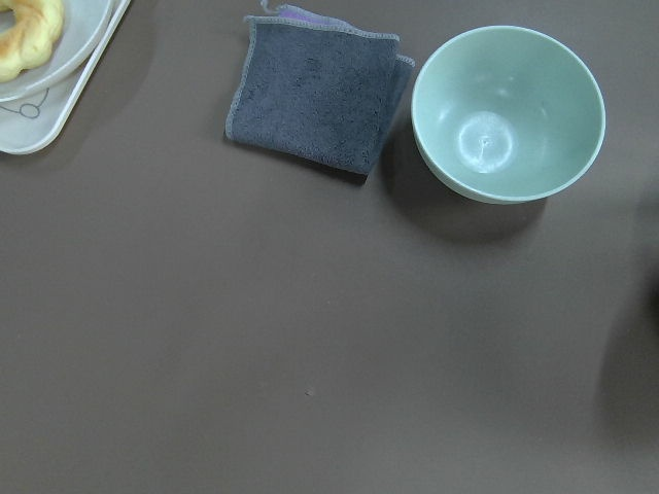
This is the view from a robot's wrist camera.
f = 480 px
From the camera, how far is the grey cloth @ [314, 93]? ~39 cm.
Find the depth of the green bowl @ [507, 114]. ~37 cm.
Compare the spot at [507, 313] with the spot at [239, 16]: which one is closer to the camera? The spot at [507, 313].
Report the depth value at the spot at [427, 105]. ~35 cm.
Depth of the spot at [211, 155] from the viewer? ~39 cm.
